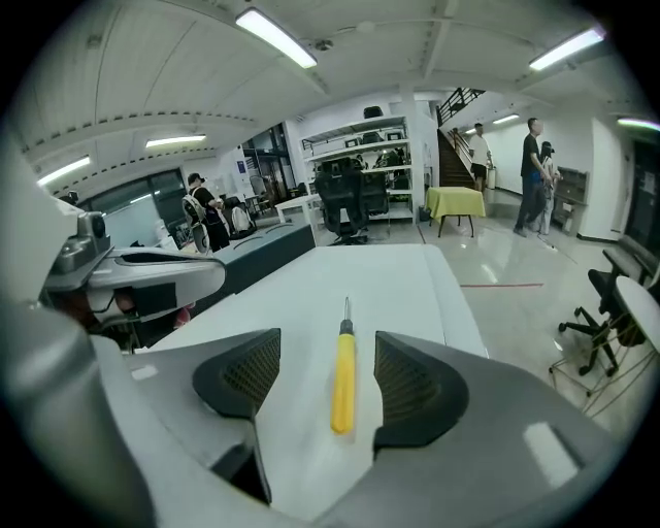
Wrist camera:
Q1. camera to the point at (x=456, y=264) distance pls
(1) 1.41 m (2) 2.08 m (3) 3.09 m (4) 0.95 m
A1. 1

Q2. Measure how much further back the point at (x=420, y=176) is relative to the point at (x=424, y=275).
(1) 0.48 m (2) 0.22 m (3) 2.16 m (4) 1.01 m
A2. 3

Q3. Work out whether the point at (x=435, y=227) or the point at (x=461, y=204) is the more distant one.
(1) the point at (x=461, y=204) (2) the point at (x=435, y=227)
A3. 2

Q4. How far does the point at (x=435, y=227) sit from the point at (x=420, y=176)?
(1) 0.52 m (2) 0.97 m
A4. 2

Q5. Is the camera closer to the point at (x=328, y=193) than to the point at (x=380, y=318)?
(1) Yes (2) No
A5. 2

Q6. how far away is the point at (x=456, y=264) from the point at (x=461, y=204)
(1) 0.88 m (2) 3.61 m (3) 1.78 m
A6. 1

